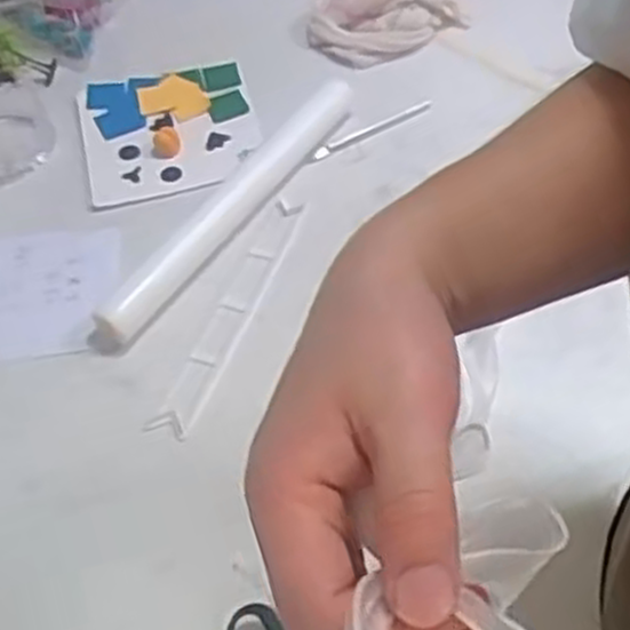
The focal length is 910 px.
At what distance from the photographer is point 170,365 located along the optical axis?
29.21 inches

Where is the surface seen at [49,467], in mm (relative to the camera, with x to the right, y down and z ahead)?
(-194, 111, 703)

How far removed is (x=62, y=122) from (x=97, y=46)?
4.87 inches

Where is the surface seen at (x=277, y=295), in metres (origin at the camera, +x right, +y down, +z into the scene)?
(-0.030, -0.018, 0.775)

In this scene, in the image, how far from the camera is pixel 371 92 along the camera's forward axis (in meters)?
0.906

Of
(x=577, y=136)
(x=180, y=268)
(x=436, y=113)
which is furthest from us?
(x=436, y=113)

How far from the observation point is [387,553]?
0.860 feet

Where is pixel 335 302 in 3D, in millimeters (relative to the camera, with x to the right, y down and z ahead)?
(8, -5, 321)

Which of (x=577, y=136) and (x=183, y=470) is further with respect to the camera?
(x=183, y=470)

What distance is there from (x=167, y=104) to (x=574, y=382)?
0.507m

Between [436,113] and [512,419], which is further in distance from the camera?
[436,113]

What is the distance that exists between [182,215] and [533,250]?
20.98 inches

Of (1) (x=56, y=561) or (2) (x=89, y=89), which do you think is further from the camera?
(2) (x=89, y=89)

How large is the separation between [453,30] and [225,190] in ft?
1.043

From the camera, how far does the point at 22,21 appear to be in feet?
3.245

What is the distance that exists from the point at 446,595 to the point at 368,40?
0.778 metres

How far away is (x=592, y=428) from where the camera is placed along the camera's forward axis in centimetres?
67.4

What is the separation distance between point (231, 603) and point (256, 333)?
219 millimetres

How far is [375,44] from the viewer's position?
0.939m

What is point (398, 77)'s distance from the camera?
3.032ft

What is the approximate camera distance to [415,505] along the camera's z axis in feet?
0.858

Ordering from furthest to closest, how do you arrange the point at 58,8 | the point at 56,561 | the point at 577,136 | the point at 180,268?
the point at 58,8 → the point at 180,268 → the point at 56,561 → the point at 577,136

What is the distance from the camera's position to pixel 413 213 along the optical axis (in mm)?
347
